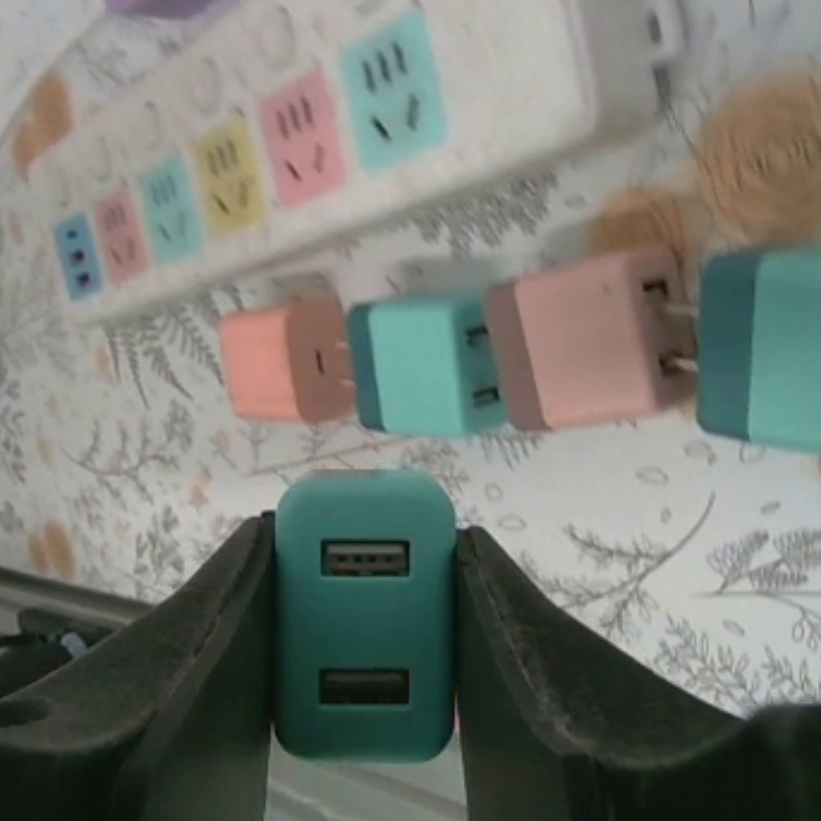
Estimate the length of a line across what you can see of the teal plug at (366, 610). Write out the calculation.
True span ≈ 4.0 cm
Opposite edges: (366, 472), (366, 762)
Span in pixels = 762 - 472 = 290 px
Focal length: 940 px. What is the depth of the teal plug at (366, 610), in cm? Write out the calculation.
Distance from the camera = focal length * true span / span in pixels = 940 * 4.0 / 290 = 13.0 cm
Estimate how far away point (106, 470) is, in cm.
51.2
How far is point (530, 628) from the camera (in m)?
0.098
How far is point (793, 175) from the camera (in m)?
0.208
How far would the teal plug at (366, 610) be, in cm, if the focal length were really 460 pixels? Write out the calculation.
Distance from the camera = focal length * true span / span in pixels = 460 * 4.0 / 290 = 6.3 cm
